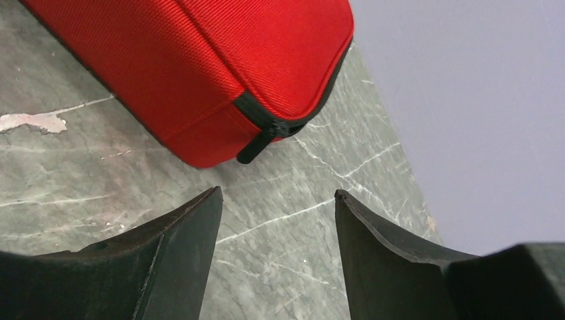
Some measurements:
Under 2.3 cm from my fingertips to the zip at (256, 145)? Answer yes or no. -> No.
